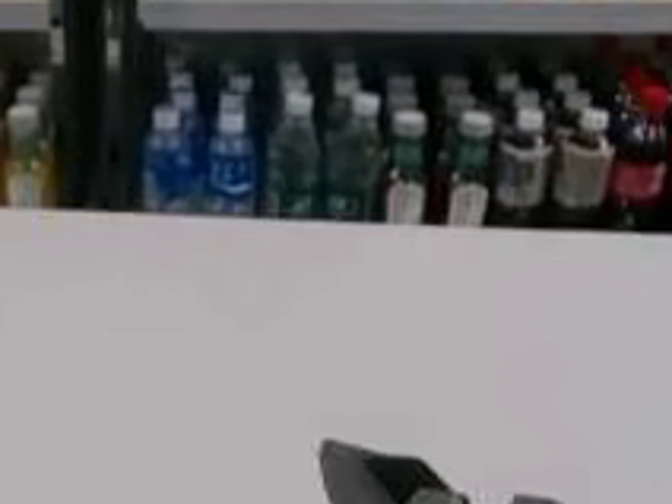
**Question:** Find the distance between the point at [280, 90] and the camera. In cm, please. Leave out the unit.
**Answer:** 136.5

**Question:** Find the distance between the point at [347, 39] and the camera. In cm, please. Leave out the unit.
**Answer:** 149.6

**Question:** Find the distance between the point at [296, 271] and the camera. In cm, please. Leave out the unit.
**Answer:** 54.0

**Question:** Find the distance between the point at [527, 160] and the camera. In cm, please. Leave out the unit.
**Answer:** 133.6

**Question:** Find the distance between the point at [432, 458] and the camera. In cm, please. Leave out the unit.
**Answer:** 42.4

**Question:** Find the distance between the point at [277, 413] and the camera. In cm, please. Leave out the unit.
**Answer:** 43.6

